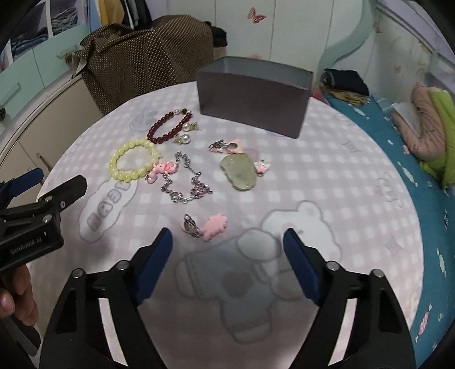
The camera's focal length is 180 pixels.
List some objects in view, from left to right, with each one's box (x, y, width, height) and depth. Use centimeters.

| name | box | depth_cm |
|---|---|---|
| yellow bead bracelet | [109, 138, 51, 45] | 16.8 |
| pink keychain charm | [146, 162, 29, 22] | 17.1 |
| red bead bracelet | [147, 108, 46, 36] | 22.9 |
| silver chain bracelet | [161, 151, 51, 53] | 16.0 |
| pink keychain charm | [181, 214, 46, 28] | 13.8 |
| gray rectangular box | [196, 56, 117, 82] | 17.1 |
| green jade pendant | [220, 153, 37, 37] | 16.6 |
| pink keychain charm | [227, 139, 17, 15] | 19.0 |
| pink keychain charm | [254, 160, 16, 17] | 16.9 |
| dark folded clothing | [321, 68, 48, 28] | 78.1 |

